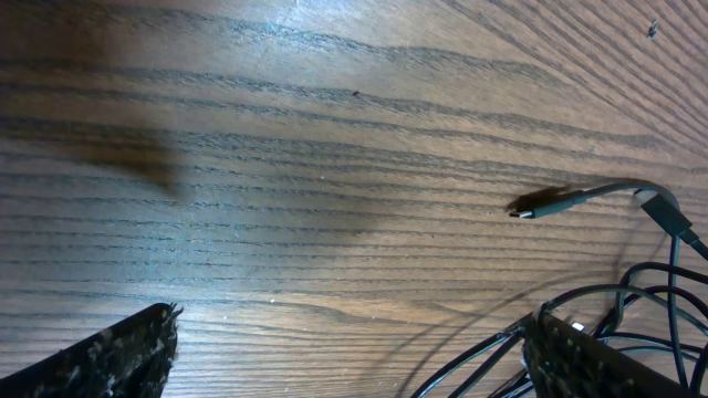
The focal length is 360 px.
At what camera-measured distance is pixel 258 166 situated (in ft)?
0.39

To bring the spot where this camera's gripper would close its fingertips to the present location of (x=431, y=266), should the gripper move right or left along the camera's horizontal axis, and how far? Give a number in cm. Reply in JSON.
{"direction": "right", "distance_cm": 3.8}

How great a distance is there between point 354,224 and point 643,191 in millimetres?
181

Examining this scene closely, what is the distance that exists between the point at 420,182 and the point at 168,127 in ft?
0.30

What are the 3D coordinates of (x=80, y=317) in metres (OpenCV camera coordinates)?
(-0.095, 0.041, 0.123)

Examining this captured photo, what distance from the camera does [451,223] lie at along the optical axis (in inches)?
6.47

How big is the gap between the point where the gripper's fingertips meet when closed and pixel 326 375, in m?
0.11

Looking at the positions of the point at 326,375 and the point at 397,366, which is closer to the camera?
the point at 326,375

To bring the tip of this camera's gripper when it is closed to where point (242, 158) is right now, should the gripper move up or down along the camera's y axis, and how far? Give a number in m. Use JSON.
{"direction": "up", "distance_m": 0.047}

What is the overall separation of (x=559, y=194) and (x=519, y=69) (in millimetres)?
78

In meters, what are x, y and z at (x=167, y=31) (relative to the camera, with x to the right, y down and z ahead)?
(-0.048, -0.043, 0.091)

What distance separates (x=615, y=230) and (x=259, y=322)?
0.21 metres

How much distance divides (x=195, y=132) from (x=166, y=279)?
0.185 feet

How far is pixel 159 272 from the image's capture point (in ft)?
0.41

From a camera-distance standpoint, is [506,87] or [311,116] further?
[506,87]

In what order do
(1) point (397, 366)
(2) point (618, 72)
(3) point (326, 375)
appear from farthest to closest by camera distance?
(1) point (397, 366) → (3) point (326, 375) → (2) point (618, 72)

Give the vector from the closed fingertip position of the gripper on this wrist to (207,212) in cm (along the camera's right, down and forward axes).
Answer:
(-4.8, -2.9, 2.5)

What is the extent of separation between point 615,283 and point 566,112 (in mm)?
171

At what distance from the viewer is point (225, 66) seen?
10.0 centimetres

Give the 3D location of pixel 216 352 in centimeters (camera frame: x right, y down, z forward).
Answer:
(-6.0, 6.5, 15.3)

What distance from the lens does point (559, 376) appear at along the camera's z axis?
8.1cm

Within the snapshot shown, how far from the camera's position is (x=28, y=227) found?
0.337 ft

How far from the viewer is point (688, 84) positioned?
0.572ft

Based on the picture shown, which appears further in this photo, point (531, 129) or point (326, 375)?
point (326, 375)

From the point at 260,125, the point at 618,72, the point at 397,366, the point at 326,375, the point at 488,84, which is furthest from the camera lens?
the point at 397,366

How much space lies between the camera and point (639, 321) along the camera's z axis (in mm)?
304

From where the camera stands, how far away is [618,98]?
16.2 centimetres
